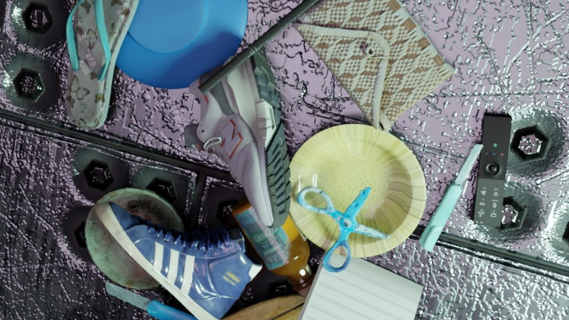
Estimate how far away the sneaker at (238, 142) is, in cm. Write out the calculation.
Opposite edges: (247, 57), (276, 228)
Actual size across the line of sight ≈ 22.9 cm
Size in pixels = √((276 − 247)² + (228 − 57)²) = 173 px
Focal length ≈ 780 px
Depth = focal length × actual size ÷ size in pixels = 780 × 22.9 ÷ 173 = 103.2 cm
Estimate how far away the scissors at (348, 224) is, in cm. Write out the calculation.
Opposite edges: (309, 186), (342, 270)
Actual size across the line of sight ≈ 12.1 cm
Size in pixels = √((342 − 309)² + (270 − 186)²) = 90 px
Depth = focal length × actual size ÷ size in pixels = 780 × 12.1 ÷ 90 = 104.9 cm
